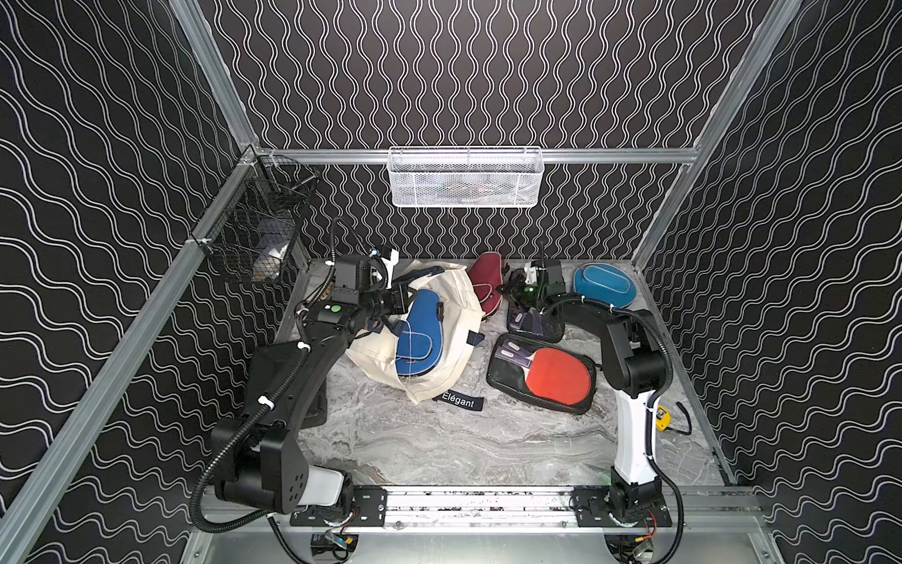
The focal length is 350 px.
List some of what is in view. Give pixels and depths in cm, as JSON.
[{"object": "white wire mesh basket", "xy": [464, 176], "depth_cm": 129.8}]
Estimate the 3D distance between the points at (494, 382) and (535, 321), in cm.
24.6
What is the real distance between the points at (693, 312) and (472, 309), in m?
0.619
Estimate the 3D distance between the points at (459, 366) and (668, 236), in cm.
78.6
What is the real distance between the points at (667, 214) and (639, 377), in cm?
71.7
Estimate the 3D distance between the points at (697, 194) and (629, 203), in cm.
17.4
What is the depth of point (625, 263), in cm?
123.6
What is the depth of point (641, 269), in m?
1.269
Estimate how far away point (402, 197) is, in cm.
91.9
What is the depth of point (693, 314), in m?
0.979
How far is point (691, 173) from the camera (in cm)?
97.3
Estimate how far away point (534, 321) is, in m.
1.053
